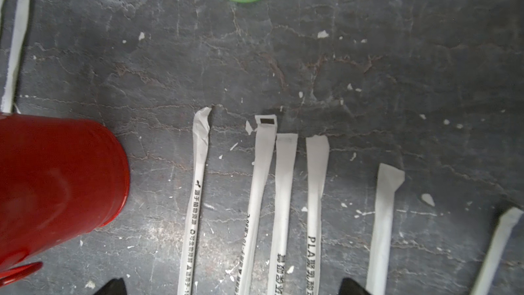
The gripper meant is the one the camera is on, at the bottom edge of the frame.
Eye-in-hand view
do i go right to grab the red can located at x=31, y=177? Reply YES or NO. NO.
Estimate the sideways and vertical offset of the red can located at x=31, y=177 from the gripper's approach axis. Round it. 11 cm to the left, 3 cm up.
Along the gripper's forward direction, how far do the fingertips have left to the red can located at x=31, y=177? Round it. Around 4 cm.
